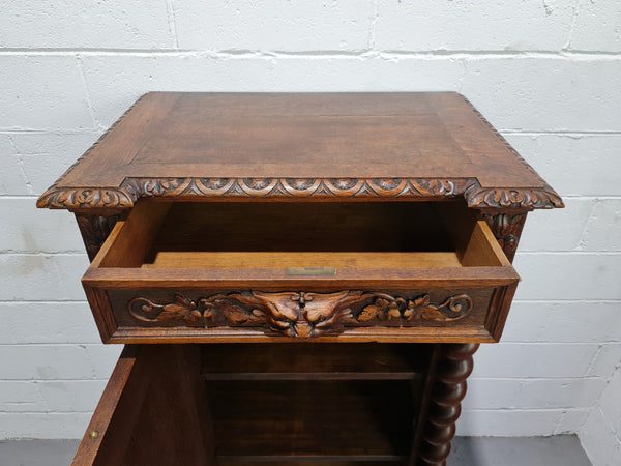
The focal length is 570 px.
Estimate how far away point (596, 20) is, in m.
1.04
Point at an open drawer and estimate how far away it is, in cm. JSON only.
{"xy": [299, 272], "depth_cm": 73.9}
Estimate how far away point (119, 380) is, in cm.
79.9
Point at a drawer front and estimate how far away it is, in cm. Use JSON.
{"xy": [306, 313], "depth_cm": 74.9}
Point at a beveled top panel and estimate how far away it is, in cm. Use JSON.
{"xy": [302, 150], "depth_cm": 85.8}
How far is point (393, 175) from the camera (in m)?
0.79
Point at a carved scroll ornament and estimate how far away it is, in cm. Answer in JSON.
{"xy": [298, 309], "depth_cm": 74.9}
